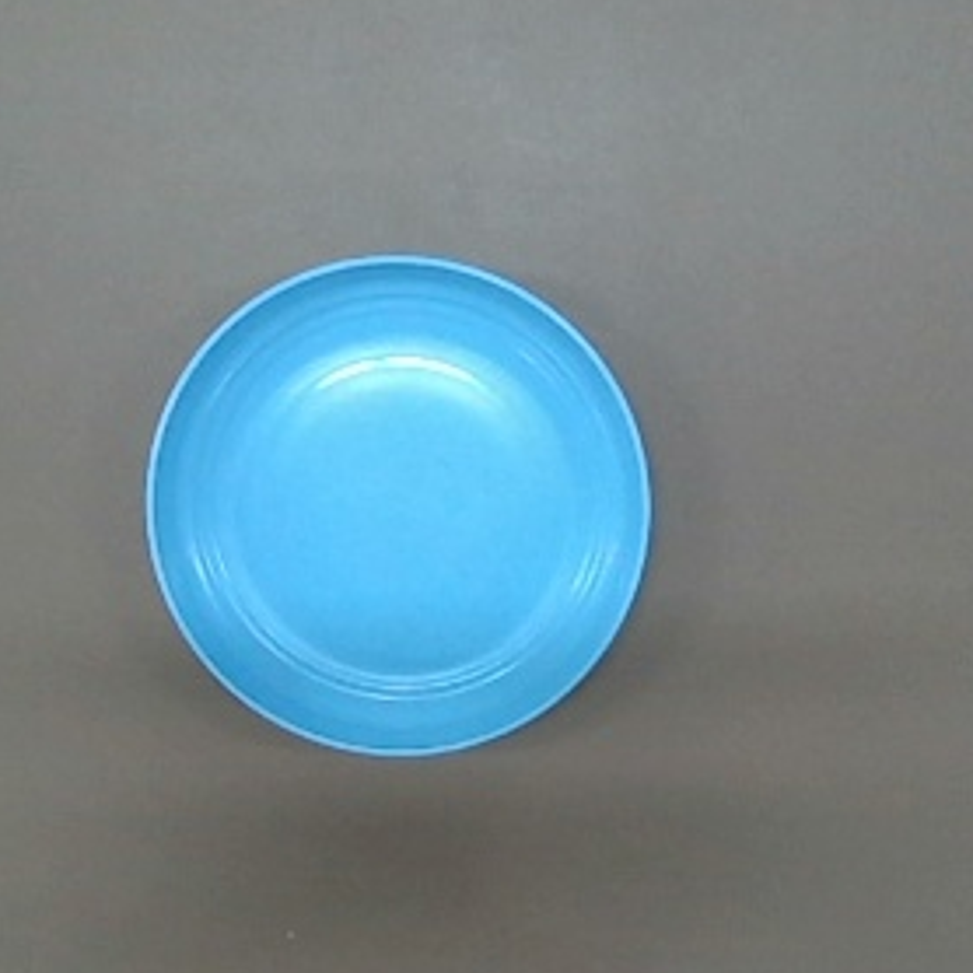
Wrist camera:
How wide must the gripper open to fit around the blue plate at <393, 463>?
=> 196 mm
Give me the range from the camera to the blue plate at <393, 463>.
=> 546 mm
